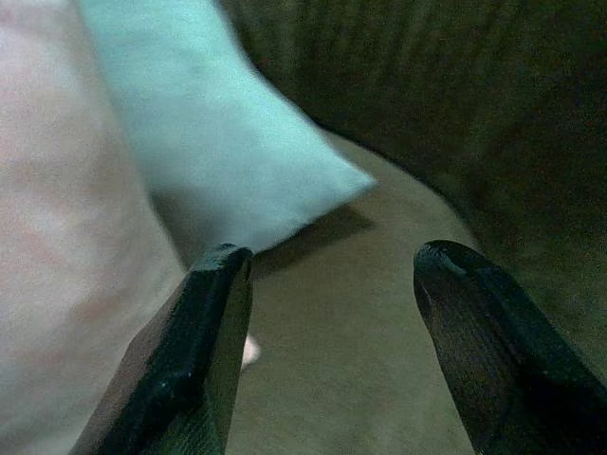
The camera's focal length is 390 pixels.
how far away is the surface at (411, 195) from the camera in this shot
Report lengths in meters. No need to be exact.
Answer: 0.60 m
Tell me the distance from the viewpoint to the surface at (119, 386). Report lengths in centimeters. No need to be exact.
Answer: 6 cm
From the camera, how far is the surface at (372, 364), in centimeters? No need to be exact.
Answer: 43 cm
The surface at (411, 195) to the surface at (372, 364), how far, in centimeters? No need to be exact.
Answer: 28 cm
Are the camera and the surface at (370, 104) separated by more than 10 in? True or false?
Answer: True
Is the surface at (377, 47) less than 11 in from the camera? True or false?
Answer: False
